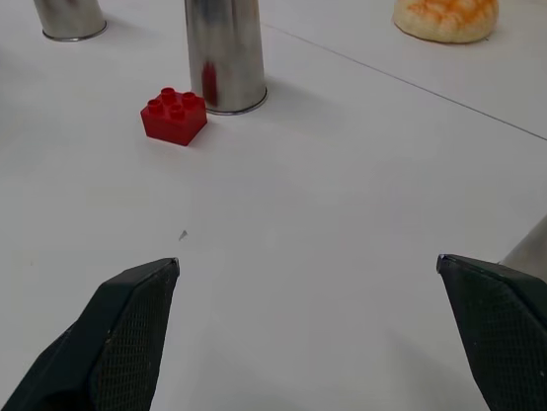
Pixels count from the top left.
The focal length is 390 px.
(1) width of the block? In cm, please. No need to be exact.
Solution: The block: about 4 centimetres.
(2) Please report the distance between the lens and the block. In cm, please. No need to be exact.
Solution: 24 centimetres or so.
